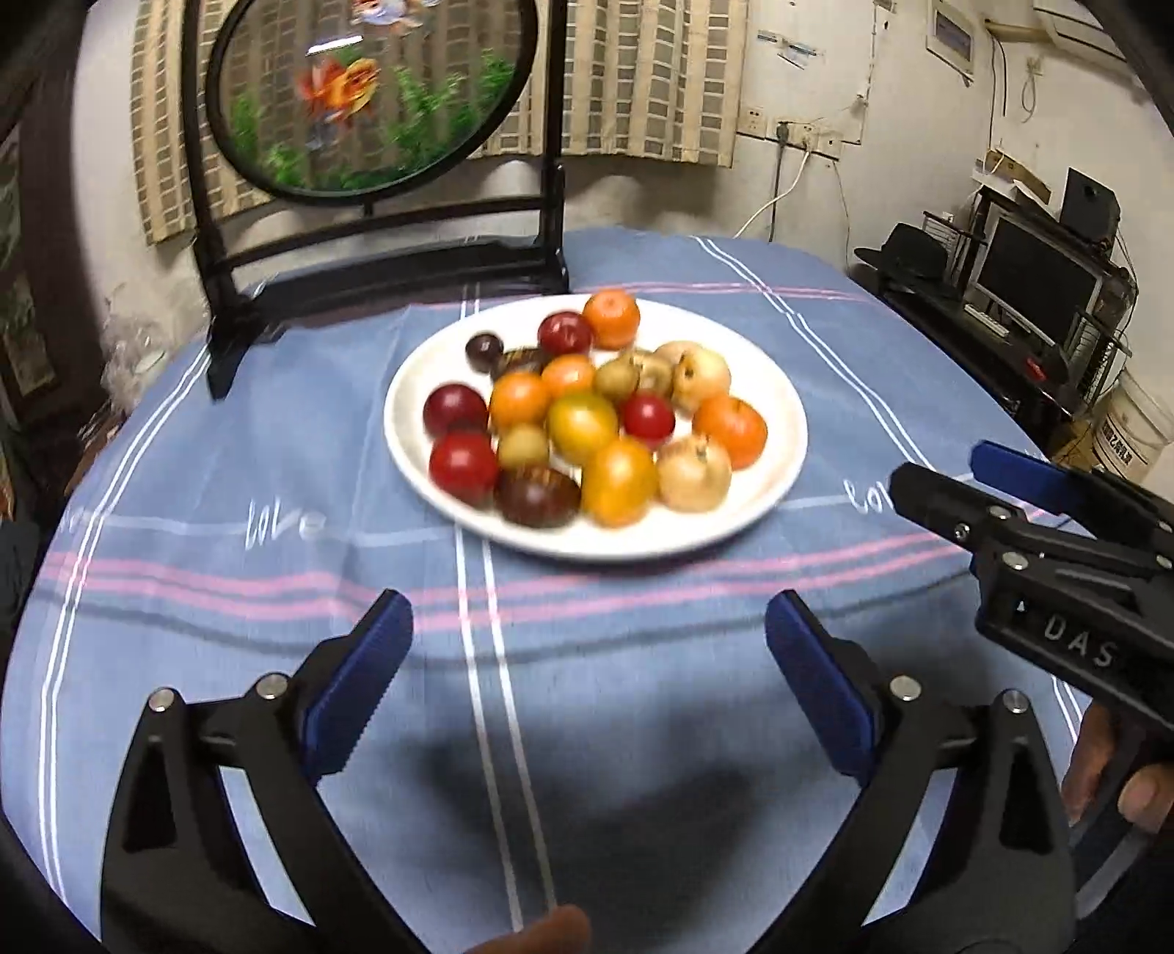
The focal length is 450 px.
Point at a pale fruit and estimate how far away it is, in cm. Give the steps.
Position in the image: (694, 472)
Endpoints: (694, 434), (694, 513)
Size in pixels = 513 - 434 = 79 px
Physical size ~ 3.9 cm
Depth = focal length * physical size / size in pixels = 450 * 3.9 / 79 = 22.2 cm
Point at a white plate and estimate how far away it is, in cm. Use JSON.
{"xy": [767, 360], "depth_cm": 29.2}
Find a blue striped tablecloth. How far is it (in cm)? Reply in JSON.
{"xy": [243, 441], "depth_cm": 25.6}
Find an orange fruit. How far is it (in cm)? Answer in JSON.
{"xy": [731, 431], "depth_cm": 23.3}
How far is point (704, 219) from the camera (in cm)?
98.7
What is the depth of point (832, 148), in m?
0.863
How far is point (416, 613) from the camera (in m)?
0.184
